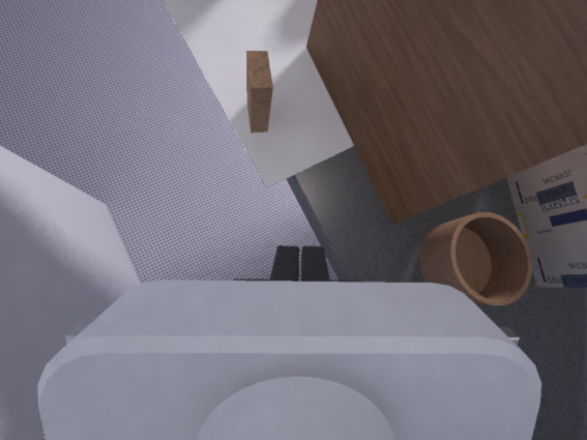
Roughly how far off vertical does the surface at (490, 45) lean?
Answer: 0°
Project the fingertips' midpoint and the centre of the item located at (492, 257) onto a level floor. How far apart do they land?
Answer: 15.6 centimetres
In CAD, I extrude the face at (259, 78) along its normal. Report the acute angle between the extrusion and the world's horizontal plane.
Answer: 90°
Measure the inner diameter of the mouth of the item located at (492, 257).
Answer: 6.3 centimetres
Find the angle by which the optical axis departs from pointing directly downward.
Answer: 14°
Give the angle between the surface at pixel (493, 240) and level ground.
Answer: 89°
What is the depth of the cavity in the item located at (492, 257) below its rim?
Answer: 3.8 centimetres
